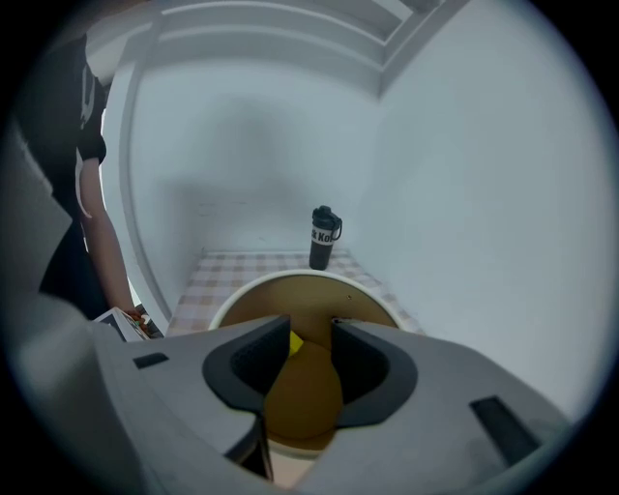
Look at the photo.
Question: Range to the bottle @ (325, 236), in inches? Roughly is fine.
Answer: 18

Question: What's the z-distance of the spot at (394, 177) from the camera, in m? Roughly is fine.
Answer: 0.43

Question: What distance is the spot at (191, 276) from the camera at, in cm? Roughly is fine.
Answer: 37

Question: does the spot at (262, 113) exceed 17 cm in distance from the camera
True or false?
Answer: true

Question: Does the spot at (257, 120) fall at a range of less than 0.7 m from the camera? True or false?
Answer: true

